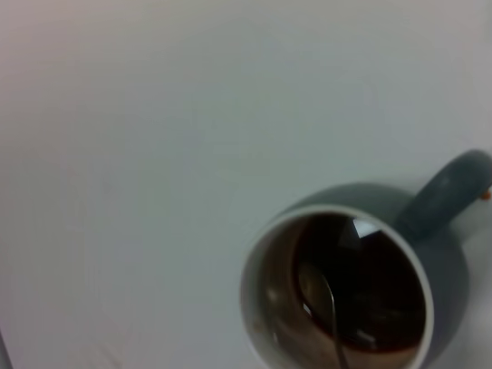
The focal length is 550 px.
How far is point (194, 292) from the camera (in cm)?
33.8
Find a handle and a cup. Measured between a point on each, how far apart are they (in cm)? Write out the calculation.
Handle: pixel (467, 177), depth ≈ 20.9 cm
Cup: pixel (292, 347), depth ≈ 24.7 cm
Gap in the image plane ≈ 9.7 cm
Depth gap = 24.7 - 20.9 = 3.8 cm
Distance = √(gap in the image plane² + depth gap²) = √(9.7² + 3.8²) = 10.4 cm
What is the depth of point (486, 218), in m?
0.262
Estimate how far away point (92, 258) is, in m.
0.371
